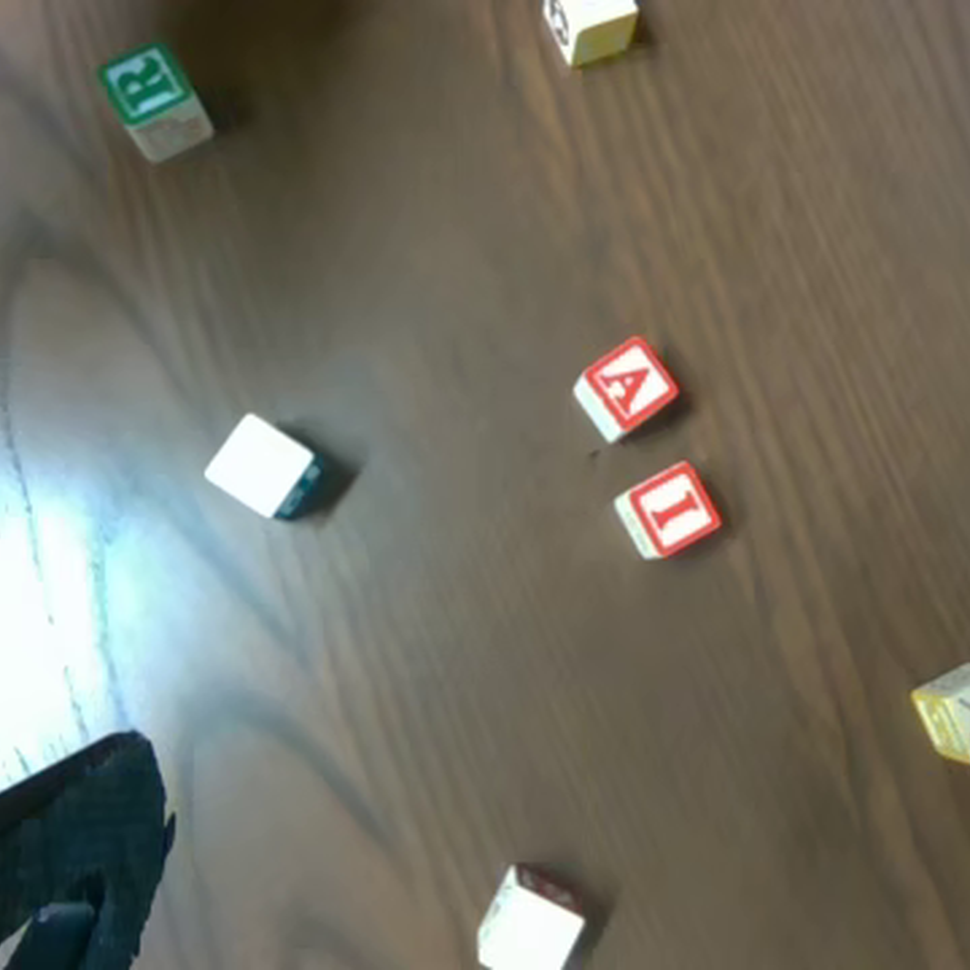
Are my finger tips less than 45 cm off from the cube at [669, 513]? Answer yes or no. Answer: Yes.
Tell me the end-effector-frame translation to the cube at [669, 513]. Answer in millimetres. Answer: 37 mm to the right / 87 mm down / 243 mm forward.
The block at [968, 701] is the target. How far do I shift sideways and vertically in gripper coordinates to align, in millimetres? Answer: 161 mm to the right / 161 mm down.
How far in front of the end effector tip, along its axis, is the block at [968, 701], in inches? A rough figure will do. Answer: 9 in.
